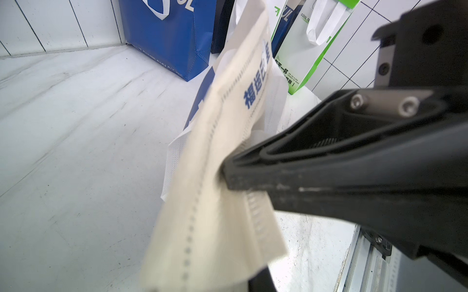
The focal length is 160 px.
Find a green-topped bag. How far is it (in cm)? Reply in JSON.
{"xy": [320, 19], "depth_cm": 43.1}
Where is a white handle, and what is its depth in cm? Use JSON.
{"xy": [316, 40], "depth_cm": 43.9}
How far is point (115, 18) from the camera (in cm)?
41.5
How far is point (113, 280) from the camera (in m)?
0.200
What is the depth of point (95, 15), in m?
0.387
